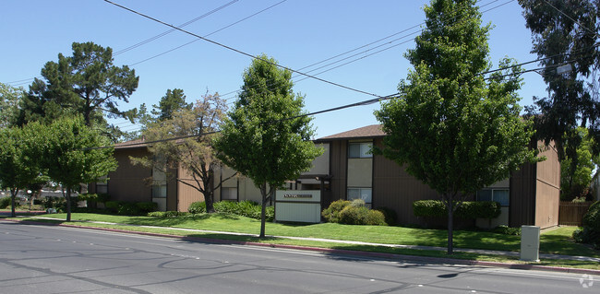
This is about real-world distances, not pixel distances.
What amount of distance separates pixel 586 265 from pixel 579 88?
9.35 m

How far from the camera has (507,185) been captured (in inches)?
927

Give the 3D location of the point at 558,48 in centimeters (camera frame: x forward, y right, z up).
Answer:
(1897, 1072, 411)

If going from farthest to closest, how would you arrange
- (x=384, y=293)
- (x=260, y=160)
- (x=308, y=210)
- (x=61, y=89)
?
(x=61, y=89) > (x=308, y=210) > (x=260, y=160) > (x=384, y=293)

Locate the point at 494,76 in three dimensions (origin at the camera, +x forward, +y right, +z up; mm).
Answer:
(15453, 6579, 2375)

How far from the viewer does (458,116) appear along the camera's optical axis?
15.2 m

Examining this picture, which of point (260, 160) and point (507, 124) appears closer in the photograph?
point (507, 124)

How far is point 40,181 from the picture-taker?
42219mm

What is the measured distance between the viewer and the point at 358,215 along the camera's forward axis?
25312mm

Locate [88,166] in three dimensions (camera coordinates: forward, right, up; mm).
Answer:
(31312, -14535, -1330)

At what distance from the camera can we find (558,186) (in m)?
31.7

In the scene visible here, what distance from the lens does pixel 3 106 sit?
200 feet

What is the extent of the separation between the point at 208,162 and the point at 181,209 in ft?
27.1

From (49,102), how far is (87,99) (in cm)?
473

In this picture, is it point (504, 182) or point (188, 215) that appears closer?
point (504, 182)

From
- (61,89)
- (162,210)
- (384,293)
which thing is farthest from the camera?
(61,89)

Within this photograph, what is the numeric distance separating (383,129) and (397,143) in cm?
86

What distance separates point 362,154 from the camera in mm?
28922

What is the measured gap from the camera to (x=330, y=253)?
16812 mm

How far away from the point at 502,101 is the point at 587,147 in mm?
35924

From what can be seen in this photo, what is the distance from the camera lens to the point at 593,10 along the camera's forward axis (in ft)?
63.1

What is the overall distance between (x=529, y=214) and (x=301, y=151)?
1200 cm
